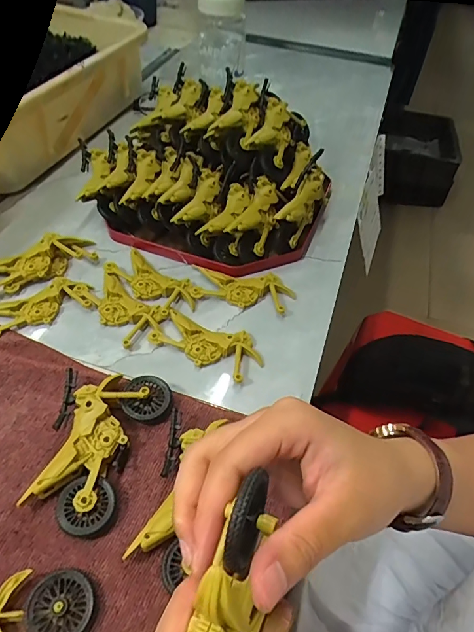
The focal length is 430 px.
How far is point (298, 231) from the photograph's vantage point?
0.453 meters

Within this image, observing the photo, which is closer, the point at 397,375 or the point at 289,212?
the point at 289,212

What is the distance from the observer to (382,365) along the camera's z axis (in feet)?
2.114

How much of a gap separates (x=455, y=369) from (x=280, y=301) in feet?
1.241

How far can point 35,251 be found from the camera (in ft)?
1.371

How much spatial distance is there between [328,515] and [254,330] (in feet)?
0.783

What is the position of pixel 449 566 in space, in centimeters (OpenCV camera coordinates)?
(17.7, 20.9, 36.0)

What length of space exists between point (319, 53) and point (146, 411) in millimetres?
761

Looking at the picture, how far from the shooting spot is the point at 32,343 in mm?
373

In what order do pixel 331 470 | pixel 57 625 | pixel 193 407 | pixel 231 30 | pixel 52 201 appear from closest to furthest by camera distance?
pixel 331 470 → pixel 57 625 → pixel 193 407 → pixel 52 201 → pixel 231 30

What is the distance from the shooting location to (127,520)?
284 millimetres

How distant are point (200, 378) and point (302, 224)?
7.96 inches

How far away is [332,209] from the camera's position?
524 millimetres

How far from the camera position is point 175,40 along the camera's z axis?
2.751 feet

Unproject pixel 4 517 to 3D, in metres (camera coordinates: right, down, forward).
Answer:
(-0.150, 0.130, 0.280)

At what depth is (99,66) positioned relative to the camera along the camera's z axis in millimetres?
548

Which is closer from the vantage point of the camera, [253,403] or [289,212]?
[253,403]

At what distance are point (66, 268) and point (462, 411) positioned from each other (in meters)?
0.564

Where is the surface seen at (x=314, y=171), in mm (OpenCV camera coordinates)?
(81, -151, 453)

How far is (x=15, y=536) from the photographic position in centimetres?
27.3

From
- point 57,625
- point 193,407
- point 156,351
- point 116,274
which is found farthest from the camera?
point 116,274

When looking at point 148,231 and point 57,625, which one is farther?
point 148,231

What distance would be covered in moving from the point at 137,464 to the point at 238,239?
243mm
